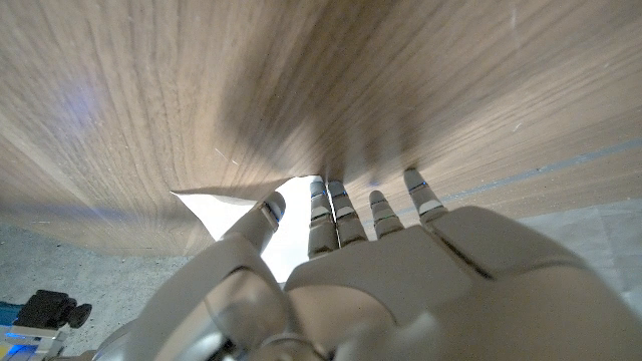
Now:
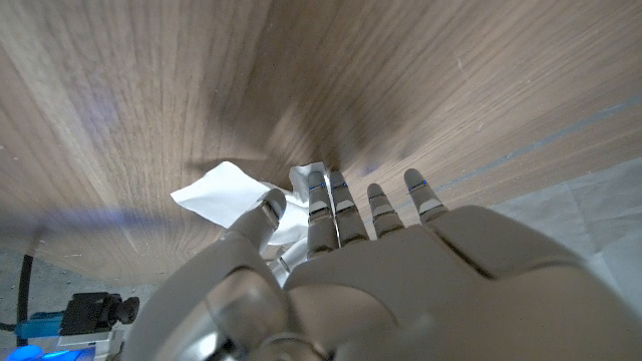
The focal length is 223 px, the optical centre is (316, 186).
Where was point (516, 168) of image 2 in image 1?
[544, 185]
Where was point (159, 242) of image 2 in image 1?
[133, 219]
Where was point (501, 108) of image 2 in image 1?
[551, 104]
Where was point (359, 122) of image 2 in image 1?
[355, 101]
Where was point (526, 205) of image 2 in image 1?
[545, 226]
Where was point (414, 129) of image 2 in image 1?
[429, 121]
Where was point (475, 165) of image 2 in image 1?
[498, 176]
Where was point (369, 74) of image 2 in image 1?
[370, 20]
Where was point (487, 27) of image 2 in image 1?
out of view
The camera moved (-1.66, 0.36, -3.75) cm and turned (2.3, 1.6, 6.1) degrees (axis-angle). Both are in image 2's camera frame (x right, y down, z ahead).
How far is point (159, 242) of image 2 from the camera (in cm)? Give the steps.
Match in image 1: (133, 219)
Lens distortion: small
With the camera's turn undone = (133, 219) rotated by (-2.3, -1.6, -6.1) degrees = (126, 249)
Parallax in x = 126 − 159 = -33 px
Pixels from centre = 126 − 316 = -190 px
Depth = (focal length × move right − pixels from centre × move ahead) / parallax = (223 × (-1.66) − (-190) × (-3.75)) / (-33) = (-370.18 − 712.5) / (-33) = -1082.68 / (-33) = 32.8 cm
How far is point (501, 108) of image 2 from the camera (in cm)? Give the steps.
Match in image 1: (551, 104)
Lens distortion: small, but non-square pixels can throw off triangulation
Depth by eye ≈ 16.0 cm
